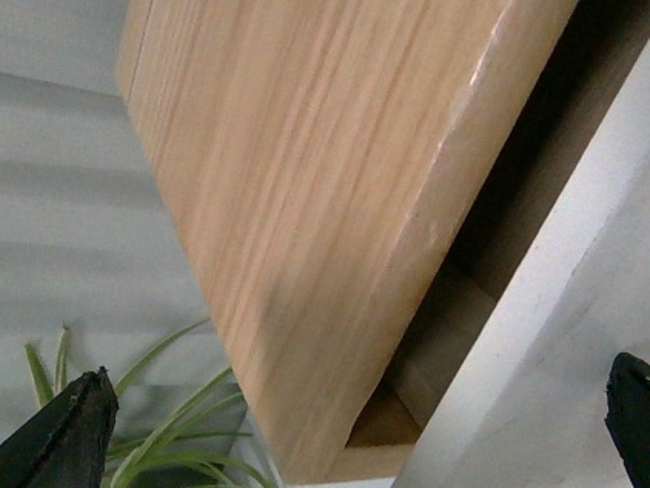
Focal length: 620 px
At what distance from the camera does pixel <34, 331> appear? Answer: About 17.9 inches
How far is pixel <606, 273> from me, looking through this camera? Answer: About 3.5 inches
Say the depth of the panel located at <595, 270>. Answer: About 3.5 inches
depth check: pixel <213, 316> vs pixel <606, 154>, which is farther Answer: Pixel <213, 316>
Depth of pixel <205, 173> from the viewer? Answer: About 7.3 inches
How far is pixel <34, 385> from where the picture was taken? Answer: About 18.7 inches
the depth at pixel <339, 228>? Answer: About 4.6 inches
